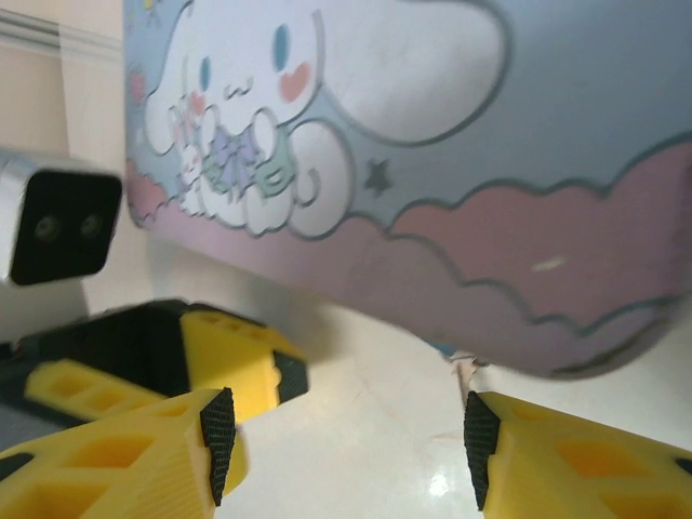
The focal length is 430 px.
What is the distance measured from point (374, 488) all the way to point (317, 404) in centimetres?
4.5

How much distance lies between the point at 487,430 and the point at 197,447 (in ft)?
0.18

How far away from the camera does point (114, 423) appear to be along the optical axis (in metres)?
0.07

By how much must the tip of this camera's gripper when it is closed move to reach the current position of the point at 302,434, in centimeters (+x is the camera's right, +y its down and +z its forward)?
(-2.2, 5.5, 12.0)

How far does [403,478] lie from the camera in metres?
0.16

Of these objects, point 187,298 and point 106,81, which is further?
point 106,81

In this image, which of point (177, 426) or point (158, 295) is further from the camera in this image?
point (158, 295)

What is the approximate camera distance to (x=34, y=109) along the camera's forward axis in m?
0.67

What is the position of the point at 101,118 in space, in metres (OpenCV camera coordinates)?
(-0.276, -0.159, 0.480)

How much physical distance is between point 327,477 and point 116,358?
11.0 cm

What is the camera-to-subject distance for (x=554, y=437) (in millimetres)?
71

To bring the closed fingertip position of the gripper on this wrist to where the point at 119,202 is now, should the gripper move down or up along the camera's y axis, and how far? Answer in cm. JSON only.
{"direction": "up", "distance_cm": 5.6}

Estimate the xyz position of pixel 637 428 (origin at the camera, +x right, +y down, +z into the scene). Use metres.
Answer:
(0.073, 0.042, 0.104)

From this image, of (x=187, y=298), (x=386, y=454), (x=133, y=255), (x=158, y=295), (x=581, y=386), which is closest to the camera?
(x=581, y=386)

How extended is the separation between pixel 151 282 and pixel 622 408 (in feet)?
1.19

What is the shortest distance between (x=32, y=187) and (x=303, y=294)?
115mm

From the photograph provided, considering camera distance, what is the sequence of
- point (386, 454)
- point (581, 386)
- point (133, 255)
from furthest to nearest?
point (133, 255) > point (386, 454) > point (581, 386)

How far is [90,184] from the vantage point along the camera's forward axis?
15.4 centimetres

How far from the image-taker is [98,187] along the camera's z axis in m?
0.16

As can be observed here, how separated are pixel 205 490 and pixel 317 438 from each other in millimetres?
132

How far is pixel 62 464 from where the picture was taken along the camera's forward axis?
6.2 cm

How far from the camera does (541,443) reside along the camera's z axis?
68mm

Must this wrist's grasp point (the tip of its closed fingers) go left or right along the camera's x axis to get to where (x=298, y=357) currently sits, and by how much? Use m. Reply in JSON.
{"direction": "left", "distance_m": 0.020}

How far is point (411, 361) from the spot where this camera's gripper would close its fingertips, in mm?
68

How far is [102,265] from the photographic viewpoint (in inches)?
6.76

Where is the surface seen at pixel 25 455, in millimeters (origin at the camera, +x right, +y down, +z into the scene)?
(-48, 30, 64)
